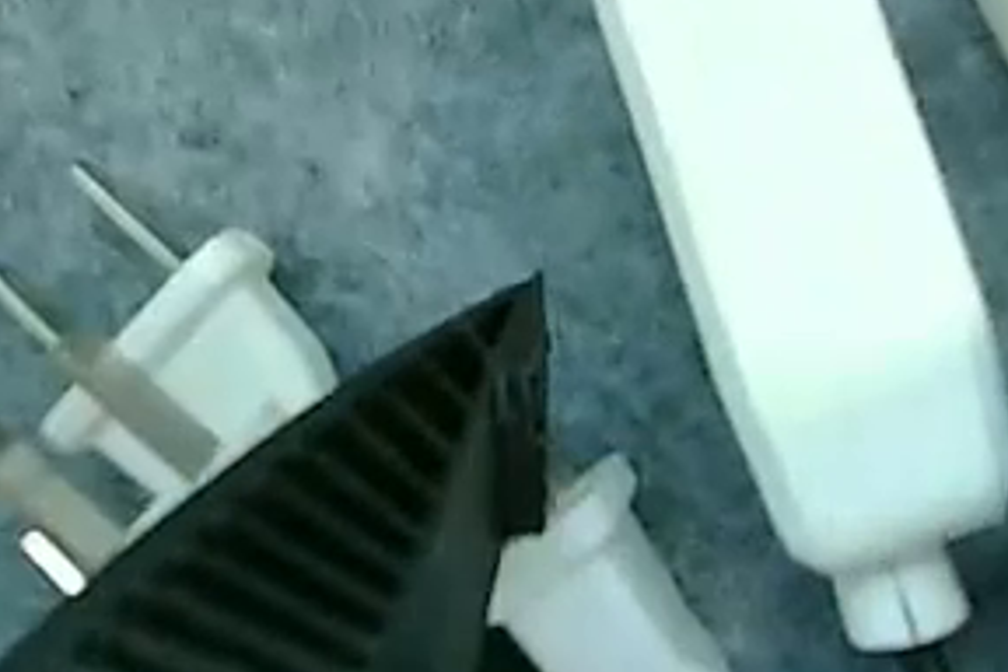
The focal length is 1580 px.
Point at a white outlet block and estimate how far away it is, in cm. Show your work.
Location: (806, 239)
Edges: (696, 325), (962, 237)
Apparent span = sqrt((962 - 696)**2 + (325 - 237)**2) = 280 px
Real span ~ 2.2 cm
Depth = focal length * real span / apparent span = 1580 * 2.2 / 280 = 12.4 cm
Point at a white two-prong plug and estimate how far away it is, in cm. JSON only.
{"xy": [162, 365], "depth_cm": 14.0}
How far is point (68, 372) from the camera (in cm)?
14.5
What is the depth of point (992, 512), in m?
0.13
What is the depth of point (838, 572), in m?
0.13
